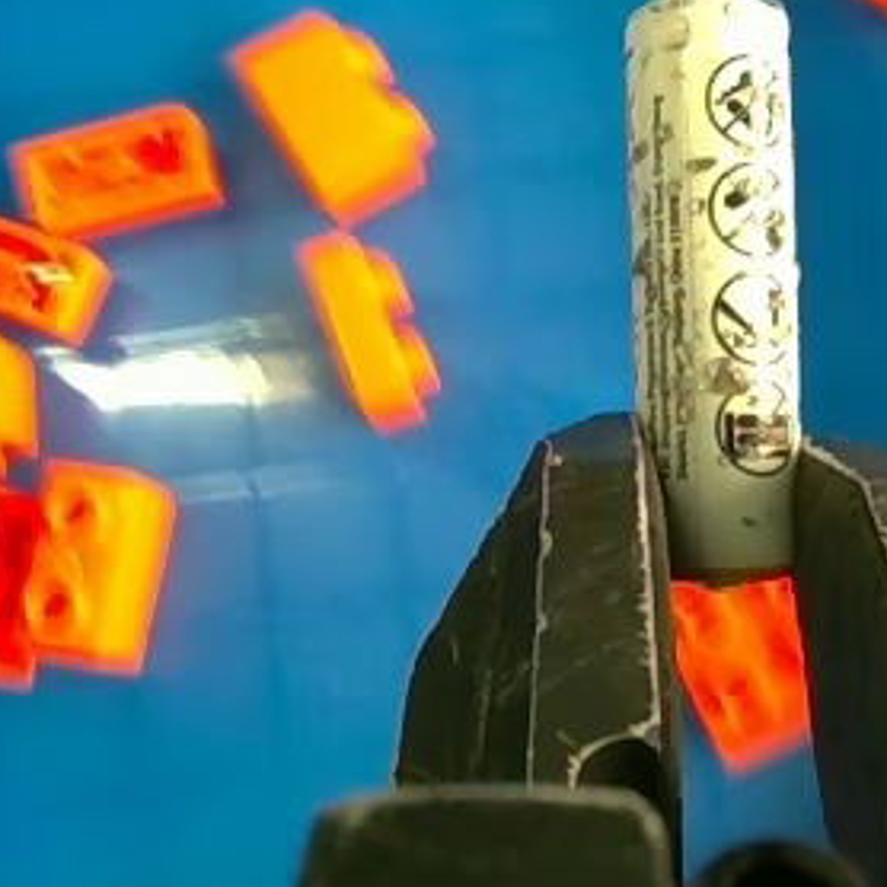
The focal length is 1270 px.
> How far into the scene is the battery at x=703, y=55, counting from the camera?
It's 10 cm away.
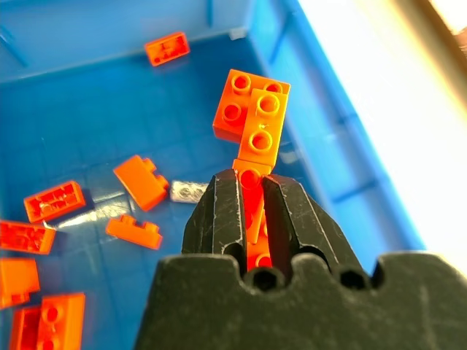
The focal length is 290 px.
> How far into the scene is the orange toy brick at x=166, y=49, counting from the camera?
It's 22 cm away.
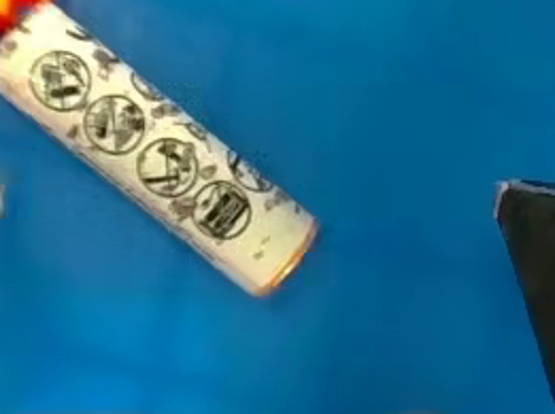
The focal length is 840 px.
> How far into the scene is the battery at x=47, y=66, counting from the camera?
It's 11 cm away.
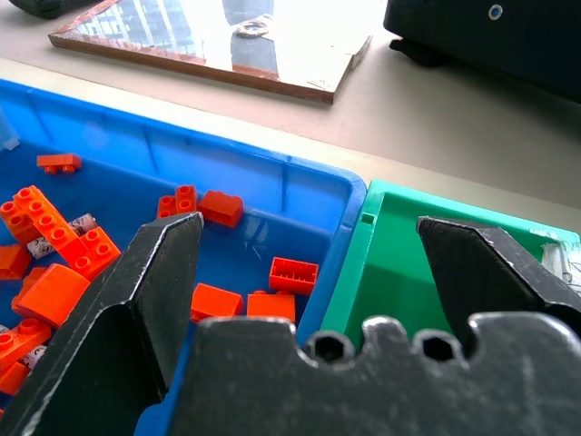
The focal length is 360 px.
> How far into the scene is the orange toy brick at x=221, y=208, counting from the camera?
It's 25 cm away.
